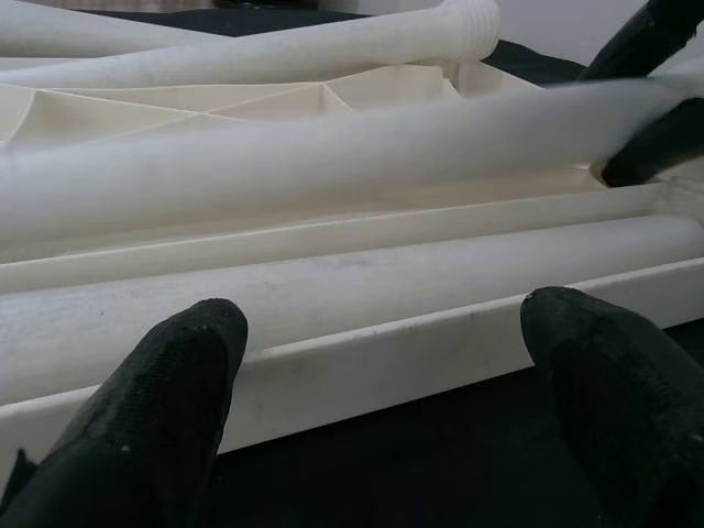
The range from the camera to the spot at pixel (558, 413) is 3.3 in.
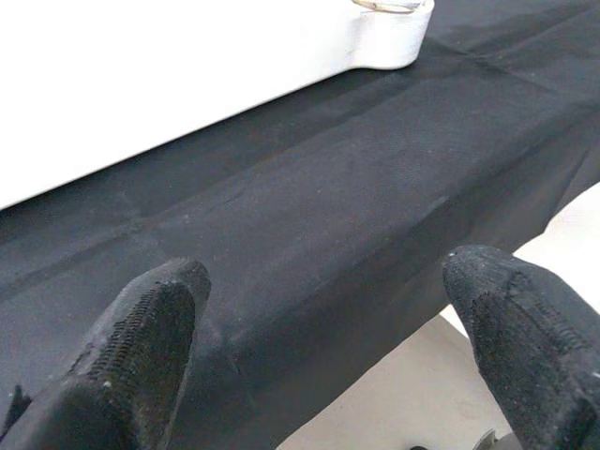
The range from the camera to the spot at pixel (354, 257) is 7.4 in.
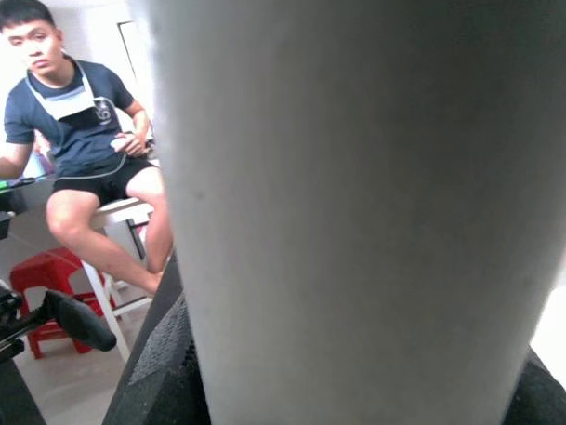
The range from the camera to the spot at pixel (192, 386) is 2.5 in.
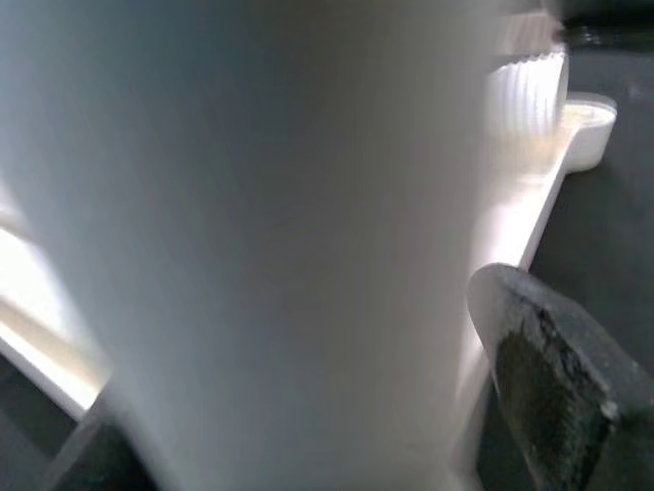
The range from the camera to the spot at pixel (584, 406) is 2.4 in.
